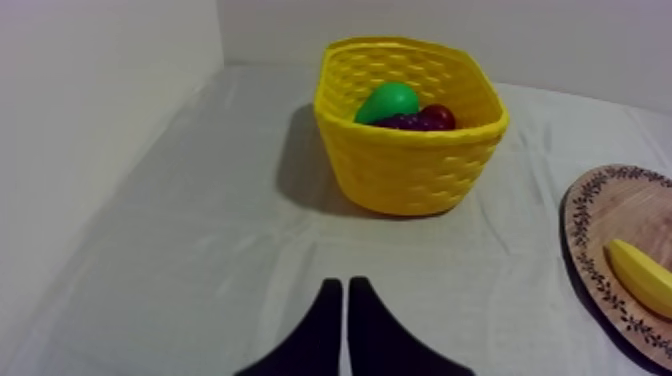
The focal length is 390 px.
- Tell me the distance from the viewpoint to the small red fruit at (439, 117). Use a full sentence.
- In camera coordinates, the small red fruit at (439, 117) has a depth of 44.8 centimetres.
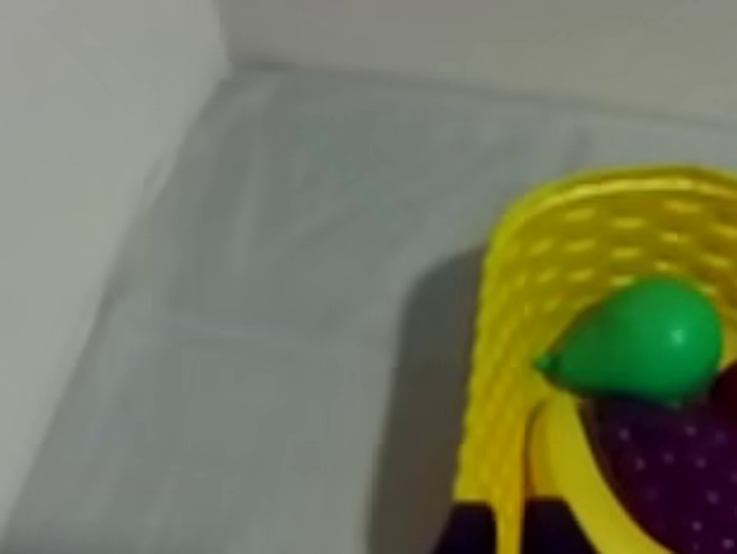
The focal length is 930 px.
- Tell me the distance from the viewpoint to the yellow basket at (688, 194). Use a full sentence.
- In camera coordinates, the yellow basket at (688, 194) has a depth of 44.9 centimetres.
